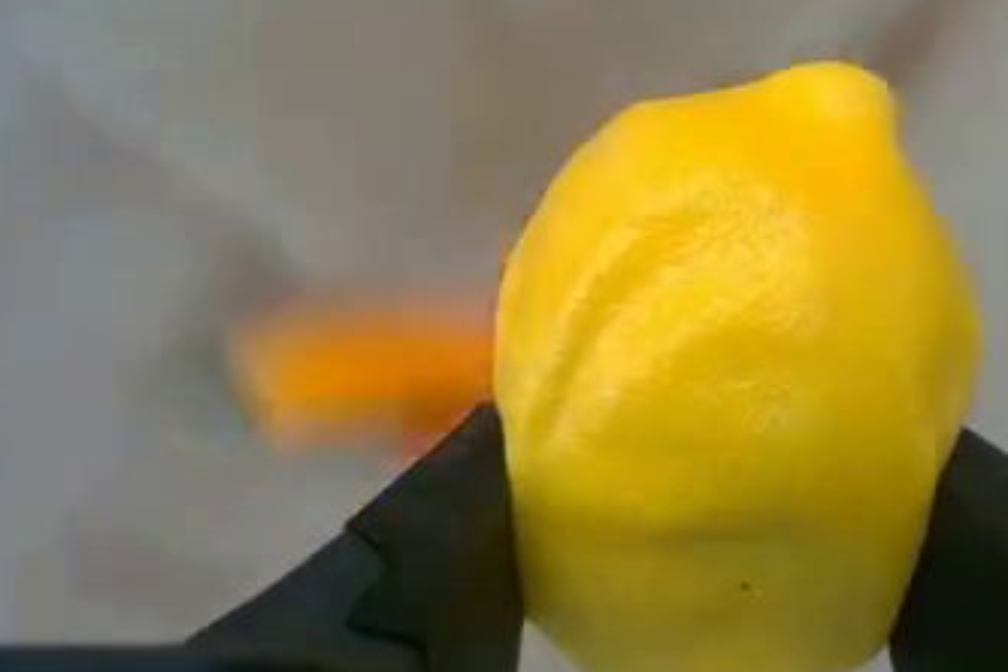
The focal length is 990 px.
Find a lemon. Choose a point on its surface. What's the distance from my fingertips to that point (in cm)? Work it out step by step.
Where the fingertips would meet: pixel (693, 455), depth ≈ 11.0 cm
Lemon: pixel (740, 316), depth ≈ 7.8 cm
Ahead = object depth - fingertip depth = 7.8 - 11.0 = -3.2 cm
Right of the fingertips ≈ 0.1 cm
Down from the fingertips ≈ -1.6 cm
Straight-line distance = sqrt(ahead^2 + right^2 + down^2) = sqrt((-3.2)^2 + 0.1^2 + (-1.6)^2) = 3.6 cm
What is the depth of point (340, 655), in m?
0.055
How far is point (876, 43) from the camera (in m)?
0.170
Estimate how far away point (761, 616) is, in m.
0.087
